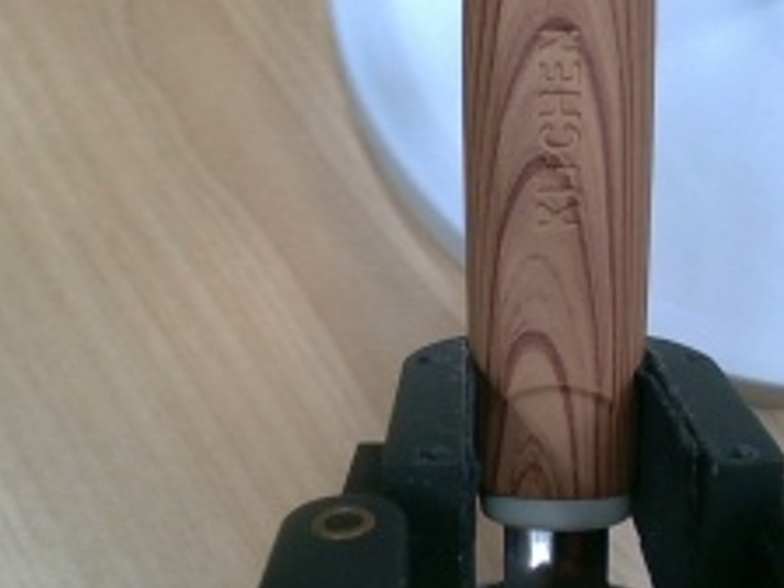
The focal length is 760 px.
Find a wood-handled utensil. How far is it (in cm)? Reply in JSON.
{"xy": [558, 187], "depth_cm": 8.8}
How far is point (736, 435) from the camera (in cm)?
7.8
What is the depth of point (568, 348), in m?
0.09
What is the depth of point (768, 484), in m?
0.07
